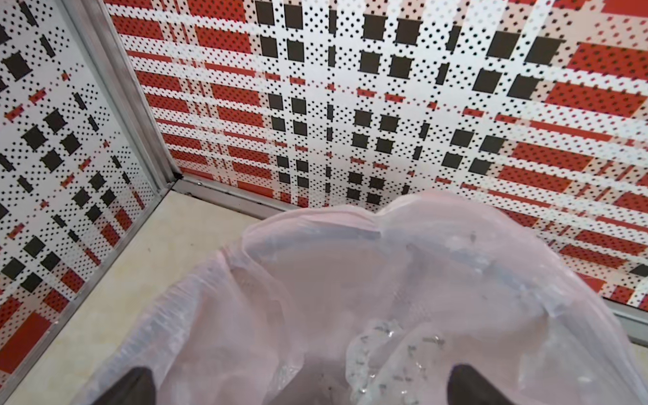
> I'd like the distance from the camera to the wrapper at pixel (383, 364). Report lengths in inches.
9 in
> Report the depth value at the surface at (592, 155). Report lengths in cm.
34 cm
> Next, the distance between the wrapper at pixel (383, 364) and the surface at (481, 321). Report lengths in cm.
8 cm
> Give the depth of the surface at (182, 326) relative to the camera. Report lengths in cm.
13 cm
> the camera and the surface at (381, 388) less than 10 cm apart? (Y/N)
N
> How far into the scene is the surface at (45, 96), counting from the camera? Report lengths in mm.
353 mm
